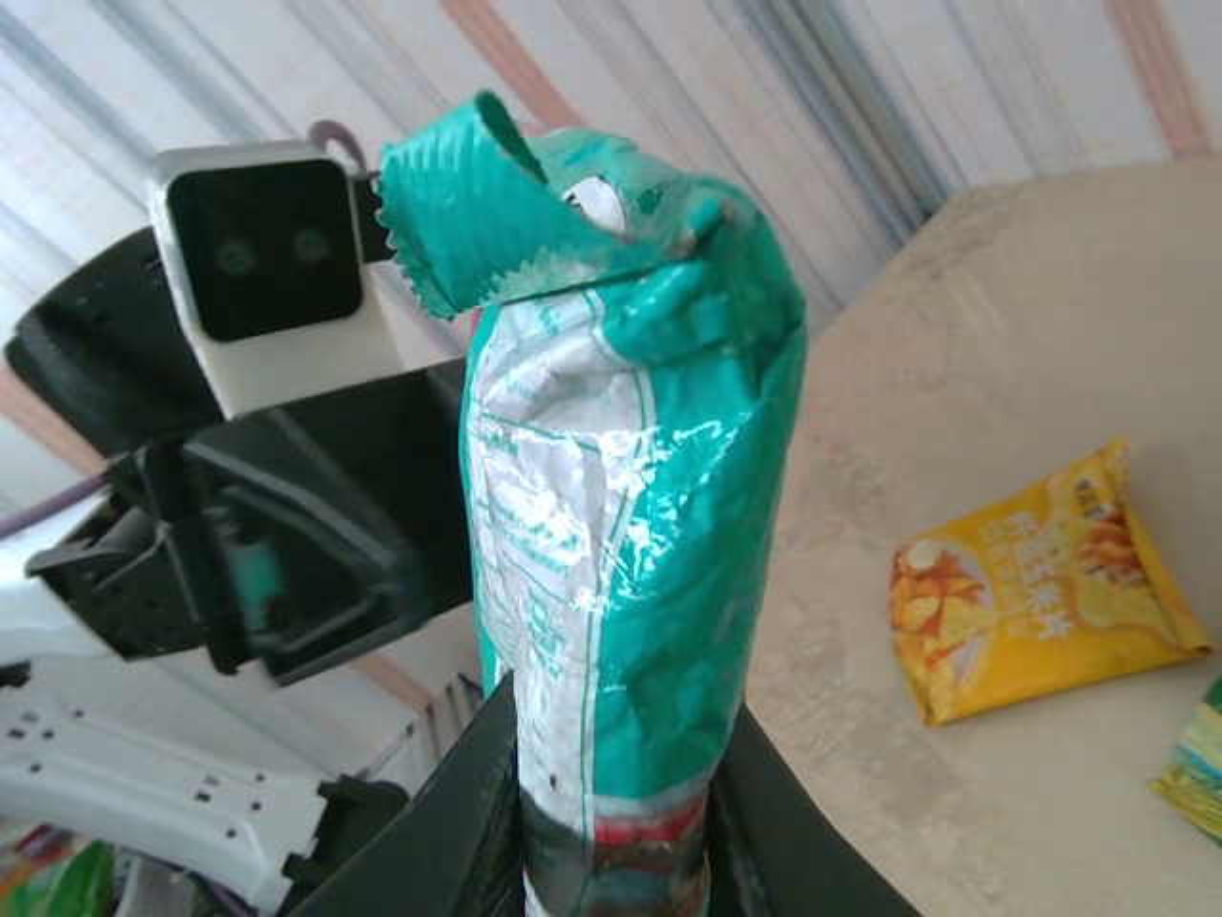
[request] If the teal packet @ (638,348) and the yellow packet @ (1045,593) swapped places, which one would move rightward in the picture, the teal packet @ (638,348) or the yellow packet @ (1045,593)?
[reply] the teal packet
[request] If a crop box centered on the teal packet @ (638,348) were slid until it was centered on the yellow packet @ (1045,593), would it slide left or right?
[reply] right
[request] If pixels are streamed from the bottom row upward, does the yellow packet @ (1045,593) arrive after the teal packet @ (638,348)?
[reply] no
